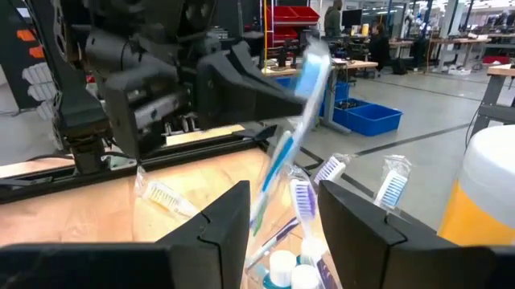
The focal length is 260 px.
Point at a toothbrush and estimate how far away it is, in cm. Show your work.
Location: (392, 187)
Edge pixels: (381, 186), (400, 195)
Apparent size = √((400 − 381)² + (195 − 186)²) = 21 px
Actual size ≈ 1.7 cm
Distance = focal length × actual size ÷ apparent size = 260 × 1.7 ÷ 21 = 21.0 cm
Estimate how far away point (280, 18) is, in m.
4.417
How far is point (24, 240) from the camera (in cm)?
37.4
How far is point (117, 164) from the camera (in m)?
0.532
